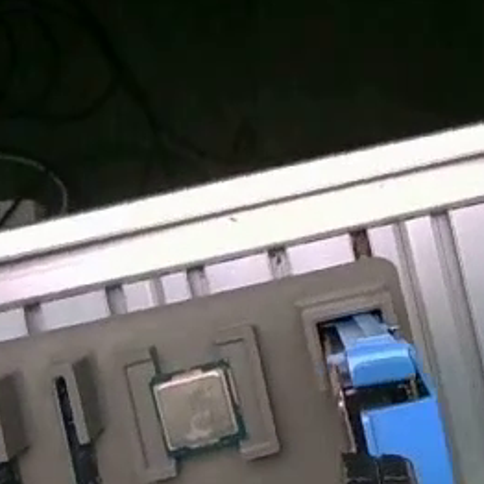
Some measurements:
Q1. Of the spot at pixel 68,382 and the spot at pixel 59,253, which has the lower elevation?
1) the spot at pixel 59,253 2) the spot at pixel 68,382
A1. 1

